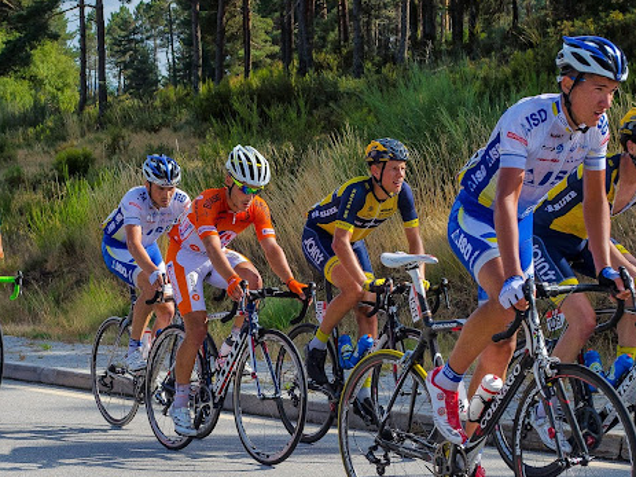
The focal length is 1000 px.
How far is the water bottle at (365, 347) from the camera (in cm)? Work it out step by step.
Opposite edges: (364, 334), (363, 357)
Real size ≈ 16.8 cm
Apparent size = √((364 - 363)² + (357 - 334)²) = 23 px
Depth = focal length · real size / apparent size = 1000 · 16.8 / 23 = 730.4 cm
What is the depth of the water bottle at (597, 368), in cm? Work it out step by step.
Opposite edges: (589, 349), (597, 392)
Real size ≈ 27.8 cm
Apparent size = √((597 - 589)² + (392 - 349)²) = 44 px
Depth = focal length · real size / apparent size = 1000 · 27.8 / 44 = 631.8 cm
